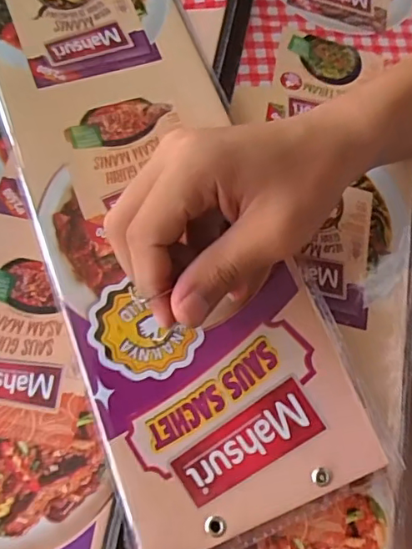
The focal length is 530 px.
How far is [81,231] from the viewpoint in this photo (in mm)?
282

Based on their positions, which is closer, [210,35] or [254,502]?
[254,502]

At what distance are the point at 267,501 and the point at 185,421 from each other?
53 mm

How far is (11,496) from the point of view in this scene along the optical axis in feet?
0.807

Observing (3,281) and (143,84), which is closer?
(3,281)

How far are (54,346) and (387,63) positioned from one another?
0.992ft

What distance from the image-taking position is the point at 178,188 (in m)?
0.226

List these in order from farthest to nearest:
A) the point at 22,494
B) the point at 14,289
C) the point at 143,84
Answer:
the point at 143,84 → the point at 14,289 → the point at 22,494

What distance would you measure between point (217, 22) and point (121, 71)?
0.079m

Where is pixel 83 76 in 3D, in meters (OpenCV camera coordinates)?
(-0.075, -0.121, 0.313)

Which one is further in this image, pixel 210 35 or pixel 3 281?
pixel 210 35

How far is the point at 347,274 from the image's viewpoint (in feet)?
1.047

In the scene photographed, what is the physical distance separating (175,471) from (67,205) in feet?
0.482

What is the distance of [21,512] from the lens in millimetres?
244

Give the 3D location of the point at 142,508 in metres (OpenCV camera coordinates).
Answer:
(-0.030, 0.106, 0.247)

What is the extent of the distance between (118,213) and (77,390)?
0.297 feet

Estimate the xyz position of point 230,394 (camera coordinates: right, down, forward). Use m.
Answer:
(0.012, 0.060, 0.271)

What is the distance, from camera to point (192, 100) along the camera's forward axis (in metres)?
0.318

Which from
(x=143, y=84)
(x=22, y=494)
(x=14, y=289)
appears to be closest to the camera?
(x=22, y=494)

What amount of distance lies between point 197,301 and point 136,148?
0.115 metres

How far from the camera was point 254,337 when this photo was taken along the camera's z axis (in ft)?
0.922

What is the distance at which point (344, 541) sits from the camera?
0.273 metres

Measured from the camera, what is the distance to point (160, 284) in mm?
236
